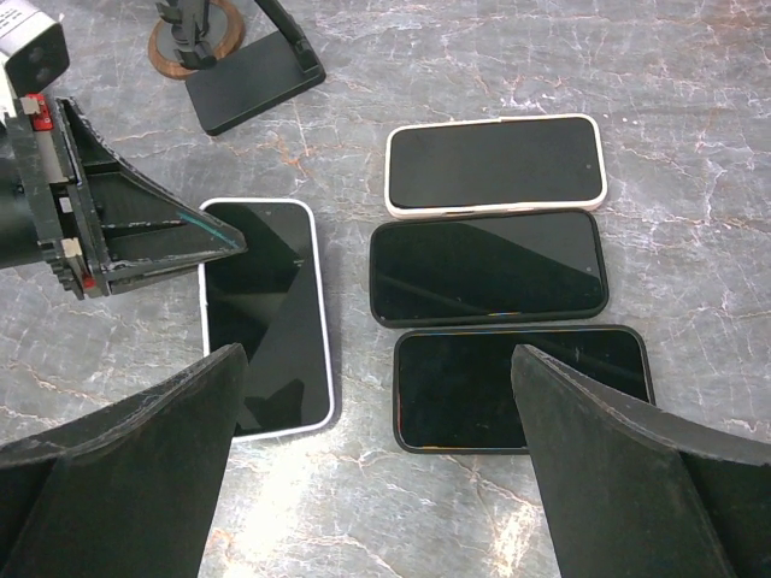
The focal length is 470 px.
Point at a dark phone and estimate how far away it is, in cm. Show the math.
Location: (523, 265)
Edge pixels: (370, 276), (603, 262)
Size in pixels = √((603 − 370)² + (276 − 262)²) = 233 px
True size ≈ 15.1 cm
Depth = focal length × true size ÷ size in pixels = 470 × 15.1 ÷ 233 = 30.5 cm
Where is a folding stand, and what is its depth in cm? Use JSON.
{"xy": [274, 69], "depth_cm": 40.2}
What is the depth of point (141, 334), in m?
0.35
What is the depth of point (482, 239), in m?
0.32
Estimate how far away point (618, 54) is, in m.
0.36
